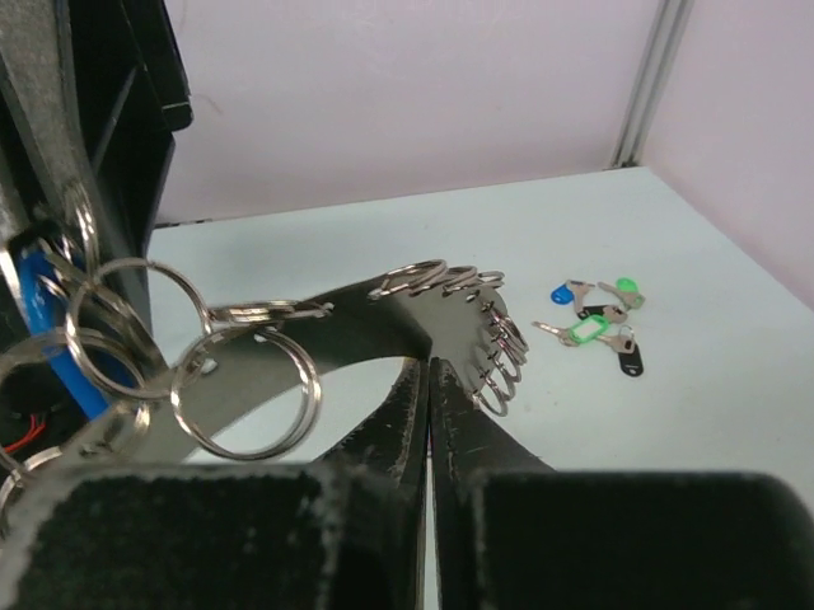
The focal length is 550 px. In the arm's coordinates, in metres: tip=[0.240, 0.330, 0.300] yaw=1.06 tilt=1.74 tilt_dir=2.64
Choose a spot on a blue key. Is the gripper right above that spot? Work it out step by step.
Blue key: at (68, 365)
Spot straight below the gripper: (429, 369)
Gap right in the picture ≈ -0.066 m
Gap up in the picture ≈ -0.035 m
Picture right, in the arm's axes = (cos(yaw), sin(yaw)) = (cos(1.06), sin(1.06)) = (0.489, 0.872)
Picture up, in the arm's axes = (-sin(yaw), cos(yaw)) = (-0.872, 0.489)
Move = gap right × picture right + gap up × picture up = -0.066 × (0.489, 0.872) + (-0.035) × (-0.872, 0.489) = (-0.002, -0.075) m
Target = tip + move = (0.240, 0.330) + (-0.002, -0.075) = (0.238, 0.255) m
Distance to move = √((-0.002)² + (-0.075)²) = 0.075 m
Lined up (within 0.02 m)? 0.075 ≥ 0.02, so no
